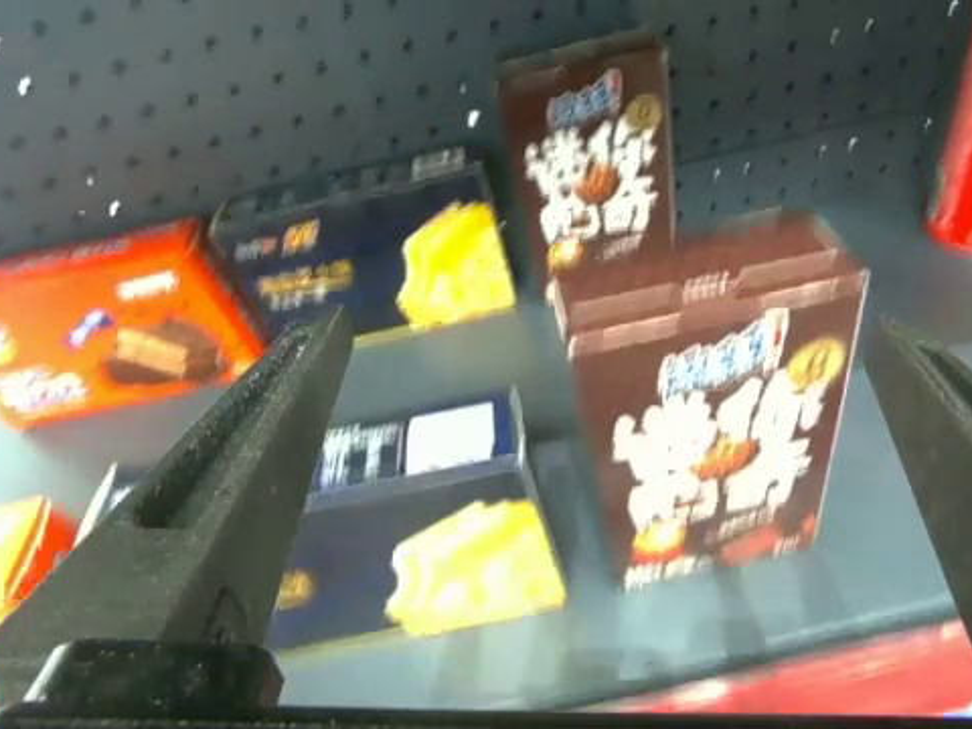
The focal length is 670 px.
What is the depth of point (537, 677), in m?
0.278
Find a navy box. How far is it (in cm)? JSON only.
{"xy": [422, 559], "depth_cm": 25.5}
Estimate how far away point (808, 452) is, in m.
0.246
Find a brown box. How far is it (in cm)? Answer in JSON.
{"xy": [709, 327], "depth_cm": 19.5}
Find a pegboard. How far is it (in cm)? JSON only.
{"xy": [116, 110], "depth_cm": 35.8}
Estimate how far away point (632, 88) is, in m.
0.352
